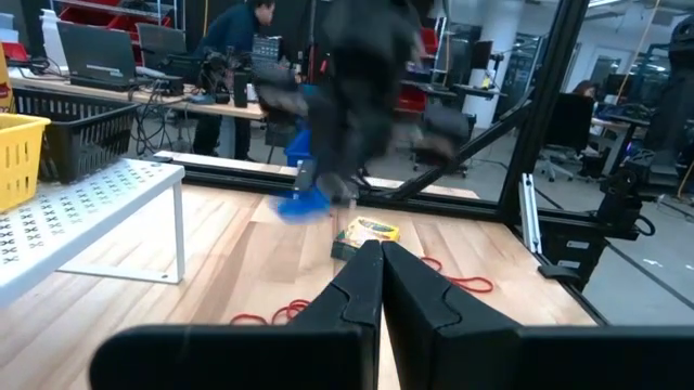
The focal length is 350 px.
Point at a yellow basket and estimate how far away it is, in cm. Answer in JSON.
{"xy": [23, 128], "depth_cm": 22.2}
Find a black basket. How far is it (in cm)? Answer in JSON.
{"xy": [90, 128], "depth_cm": 28.0}
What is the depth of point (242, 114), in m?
1.767
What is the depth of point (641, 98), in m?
3.901
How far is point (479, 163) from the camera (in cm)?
379.5
